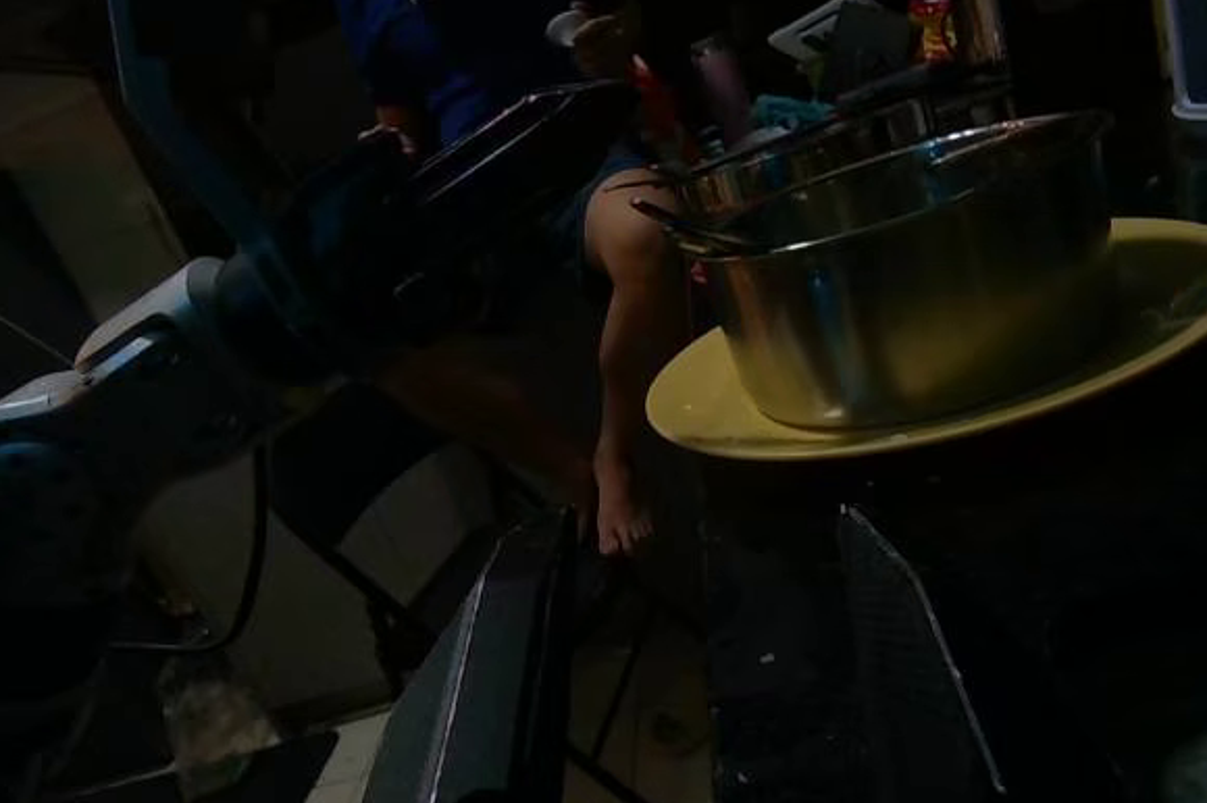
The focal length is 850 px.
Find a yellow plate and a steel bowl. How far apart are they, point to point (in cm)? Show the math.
Yellow plate: pixel (1189, 275), depth ≈ 26.6 cm
Steel bowl: pixel (929, 279), depth ≈ 24.4 cm
Difference in the image plane ≈ 8.9 cm
Depth difference = 26.6 - 24.4 = 2.2 cm
Distance = √(difference in the image plane² + depth difference²) = √(8.9² + 2.2²) = 9.2 cm
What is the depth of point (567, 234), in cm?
107.0
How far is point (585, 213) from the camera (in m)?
1.037
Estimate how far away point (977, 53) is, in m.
0.812
